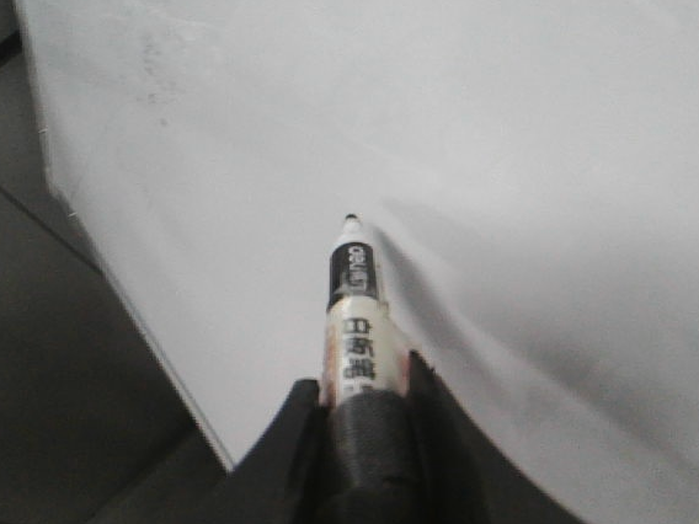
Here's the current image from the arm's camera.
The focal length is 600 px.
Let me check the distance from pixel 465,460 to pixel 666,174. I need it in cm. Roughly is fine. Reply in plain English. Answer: Measured point to point, pixel 465,460 and pixel 666,174 are 9 cm apart.
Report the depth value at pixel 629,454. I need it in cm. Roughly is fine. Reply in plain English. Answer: Seen from the camera, pixel 629,454 lies at a depth of 16 cm.
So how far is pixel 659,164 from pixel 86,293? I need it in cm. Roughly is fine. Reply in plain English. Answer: Straight-line distance, pixel 659,164 to pixel 86,293: 91 cm.
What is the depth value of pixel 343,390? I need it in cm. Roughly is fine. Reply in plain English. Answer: The distance from the camera to pixel 343,390 is 11 cm.
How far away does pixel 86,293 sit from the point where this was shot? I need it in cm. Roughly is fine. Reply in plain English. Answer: Seen from the camera, pixel 86,293 lies at a depth of 92 cm.
